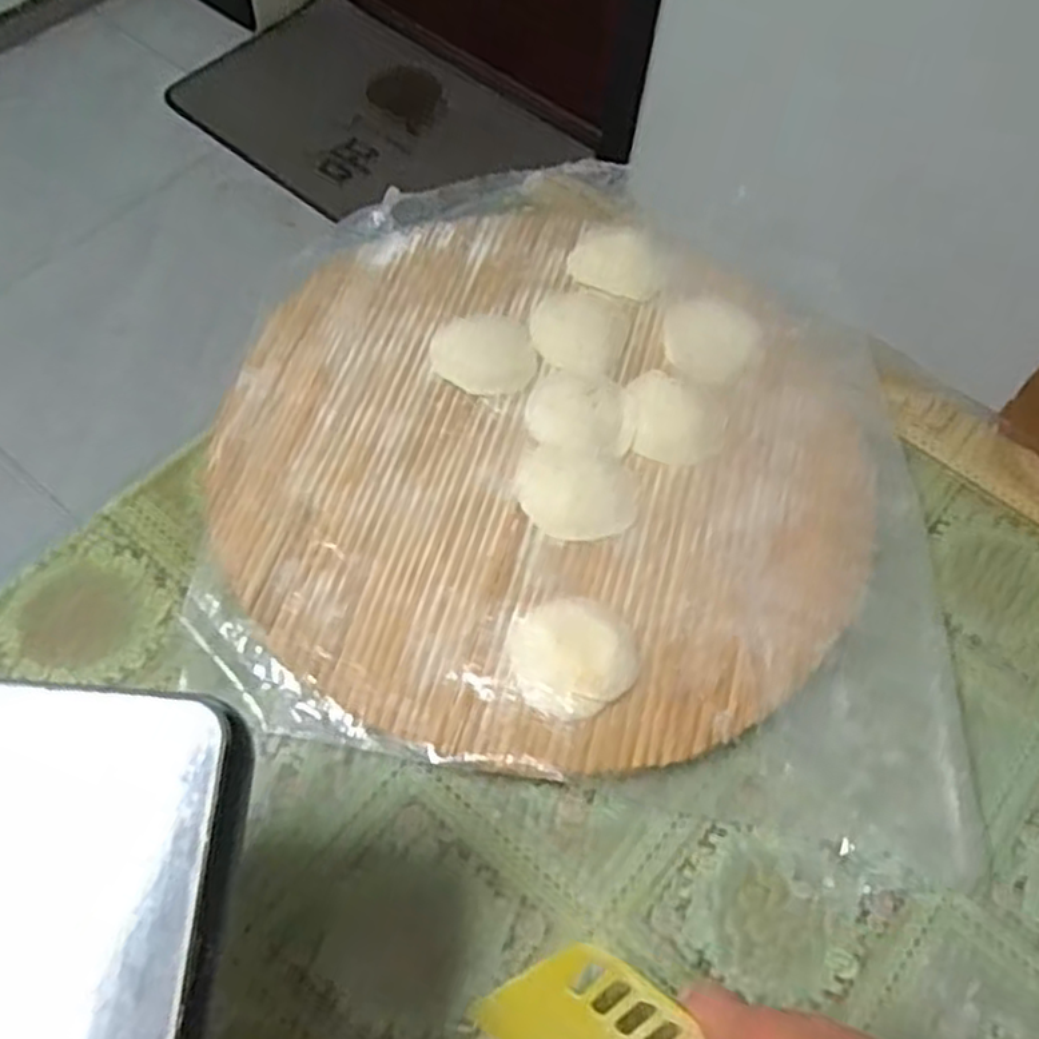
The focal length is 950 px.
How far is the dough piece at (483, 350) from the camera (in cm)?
61.7
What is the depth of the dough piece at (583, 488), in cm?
56.4
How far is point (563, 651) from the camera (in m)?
0.508
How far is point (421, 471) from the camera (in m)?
0.578
